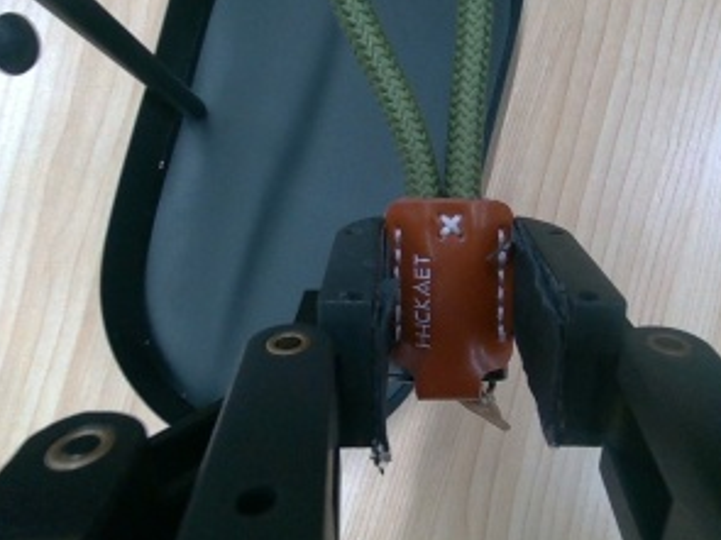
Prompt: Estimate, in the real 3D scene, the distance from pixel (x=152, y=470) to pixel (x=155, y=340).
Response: Roughly 0.221 metres

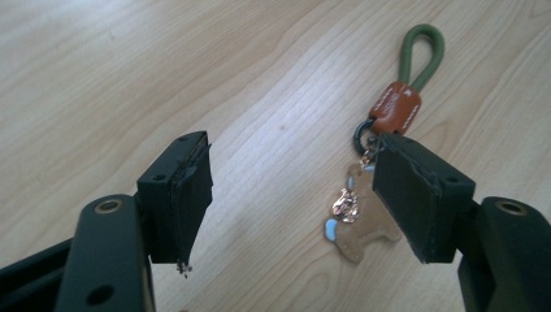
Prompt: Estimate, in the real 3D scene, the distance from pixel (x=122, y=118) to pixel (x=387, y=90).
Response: Roughly 0.174 metres

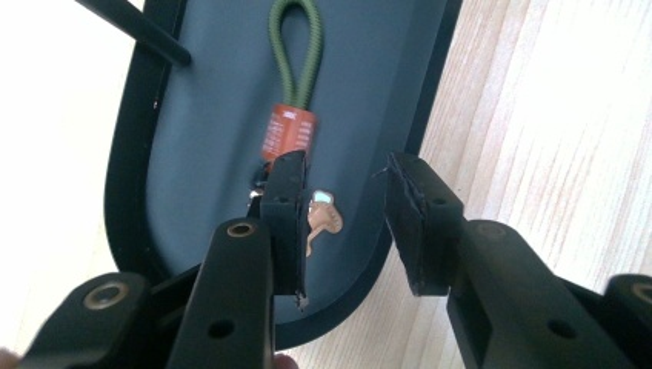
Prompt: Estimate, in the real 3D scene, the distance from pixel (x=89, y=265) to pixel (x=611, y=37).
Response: Roughly 0.342 metres

